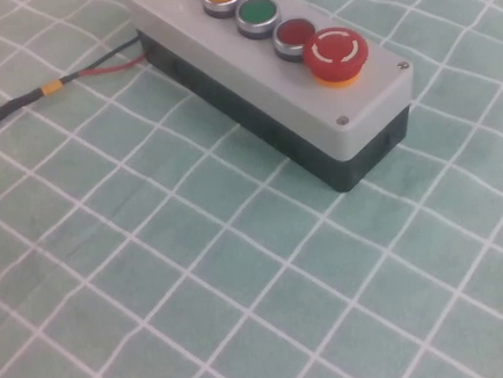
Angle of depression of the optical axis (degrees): 54°
